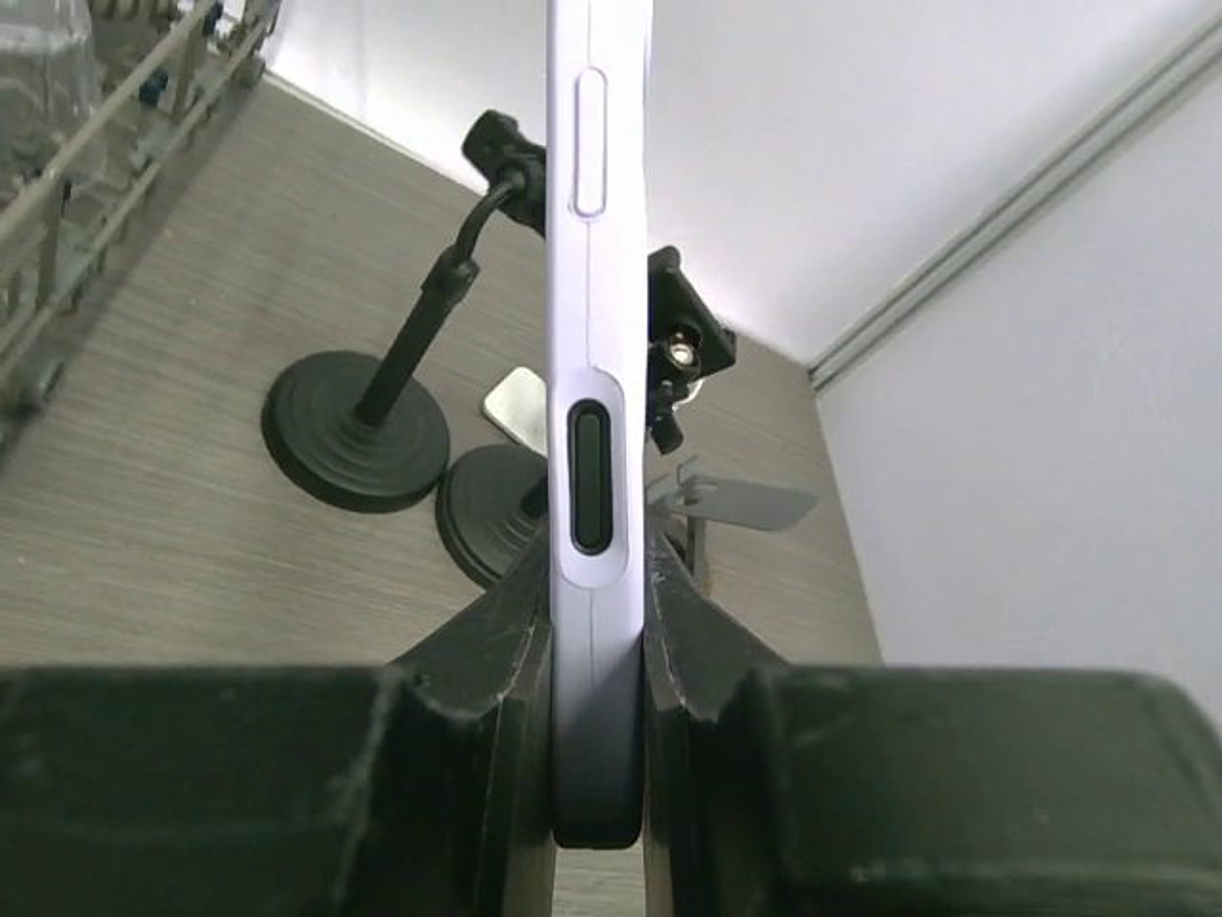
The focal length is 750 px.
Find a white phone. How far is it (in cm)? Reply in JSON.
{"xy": [596, 37], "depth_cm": 9.2}
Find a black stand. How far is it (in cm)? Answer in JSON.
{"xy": [493, 491], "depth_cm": 47.0}
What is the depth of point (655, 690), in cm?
7.1
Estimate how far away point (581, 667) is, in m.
0.091
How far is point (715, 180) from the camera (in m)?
0.717
